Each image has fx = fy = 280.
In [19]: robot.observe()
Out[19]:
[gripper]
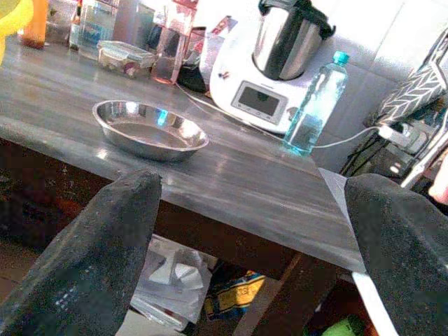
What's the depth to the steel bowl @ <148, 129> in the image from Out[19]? Approximately 0.423m.
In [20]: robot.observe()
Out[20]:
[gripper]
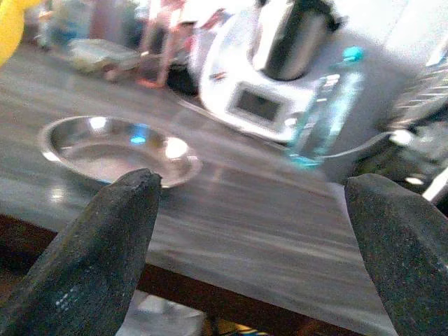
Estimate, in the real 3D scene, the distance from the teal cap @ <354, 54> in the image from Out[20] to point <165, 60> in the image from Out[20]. Close to 0.431m.
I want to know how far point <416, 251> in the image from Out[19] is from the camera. 0.065m, roughly.
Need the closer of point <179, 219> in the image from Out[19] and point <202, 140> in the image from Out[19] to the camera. The closer one is point <179, 219> in the image from Out[19].
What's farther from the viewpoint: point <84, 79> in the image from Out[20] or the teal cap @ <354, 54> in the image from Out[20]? point <84, 79> in the image from Out[20]
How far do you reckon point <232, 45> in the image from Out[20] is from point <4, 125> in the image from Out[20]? Straight line: 0.488m.
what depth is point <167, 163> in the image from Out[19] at It's roughly 0.366m from the lens.
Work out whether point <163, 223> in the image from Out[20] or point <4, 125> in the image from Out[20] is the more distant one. It would be point <4, 125> in the image from Out[20].
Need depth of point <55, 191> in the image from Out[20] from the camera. 0.251m.
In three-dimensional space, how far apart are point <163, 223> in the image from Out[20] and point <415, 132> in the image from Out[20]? approx 0.653m
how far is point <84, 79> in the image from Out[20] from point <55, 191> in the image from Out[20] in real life It comes to 0.395m.
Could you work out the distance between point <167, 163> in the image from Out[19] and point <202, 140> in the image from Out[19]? 0.075m
